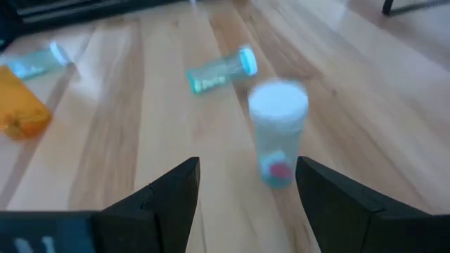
<question>How far should the fingers shift up or down, in the wrist frame, to be in line with the white cap at pixel 278,97?</question>
<answer>That's 0.031 m up, gripper frame.</answer>
<question>what sideways move puts the gripper in line with the orange bottle?</question>
<answer>Estimate: 0.189 m to the left.</answer>
<question>Measured only along the gripper's pointing direction, how far away from the fingertips is the white cap at pixel 278,97?</question>
<answer>I'd say 0.010 m.</answer>
<question>Operator check: the white cap at pixel 278,97 left or right of TCP?</question>
<answer>Going by the photo, right.</answer>
<question>Along the approach direction, how far is the orange bottle past the fingertips?</question>
<answer>Estimated 0.092 m.</answer>
